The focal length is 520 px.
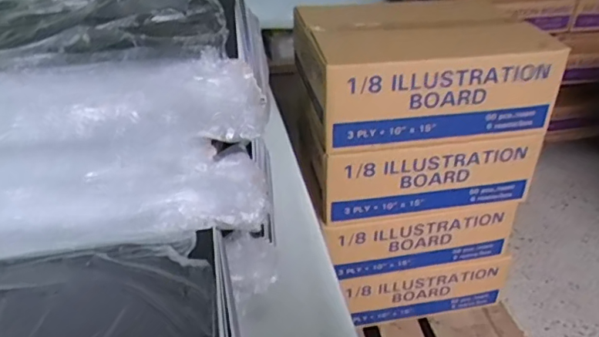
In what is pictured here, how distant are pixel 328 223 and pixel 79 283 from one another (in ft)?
2.51

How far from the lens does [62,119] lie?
518 millimetres

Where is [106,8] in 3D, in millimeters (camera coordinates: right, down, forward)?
(-238, -198, 664)

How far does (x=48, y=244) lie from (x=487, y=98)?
884 millimetres

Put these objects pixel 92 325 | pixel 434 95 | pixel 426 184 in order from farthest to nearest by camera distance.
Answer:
1. pixel 426 184
2. pixel 434 95
3. pixel 92 325

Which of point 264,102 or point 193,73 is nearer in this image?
point 193,73

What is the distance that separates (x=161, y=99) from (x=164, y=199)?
0.443 feet

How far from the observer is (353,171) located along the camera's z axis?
1.15 meters

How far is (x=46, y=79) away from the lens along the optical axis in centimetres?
49.6

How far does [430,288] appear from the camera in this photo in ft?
4.68

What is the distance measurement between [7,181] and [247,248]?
10.84 inches

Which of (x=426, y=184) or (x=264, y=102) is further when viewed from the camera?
(x=426, y=184)

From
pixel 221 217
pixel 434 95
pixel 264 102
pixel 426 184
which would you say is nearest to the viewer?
pixel 264 102

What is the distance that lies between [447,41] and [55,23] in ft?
2.92

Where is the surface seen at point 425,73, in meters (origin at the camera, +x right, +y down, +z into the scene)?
(0.255, -0.191, 1.050)

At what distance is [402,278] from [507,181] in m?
0.38

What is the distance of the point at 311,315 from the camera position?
27.91 inches

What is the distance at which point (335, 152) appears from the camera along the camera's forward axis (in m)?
1.11

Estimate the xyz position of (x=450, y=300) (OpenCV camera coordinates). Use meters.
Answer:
(0.438, 0.382, 1.470)

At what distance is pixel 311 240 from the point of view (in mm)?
818

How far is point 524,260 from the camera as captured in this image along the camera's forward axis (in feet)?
6.19

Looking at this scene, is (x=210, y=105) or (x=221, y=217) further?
(x=221, y=217)

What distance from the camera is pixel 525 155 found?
1212 millimetres
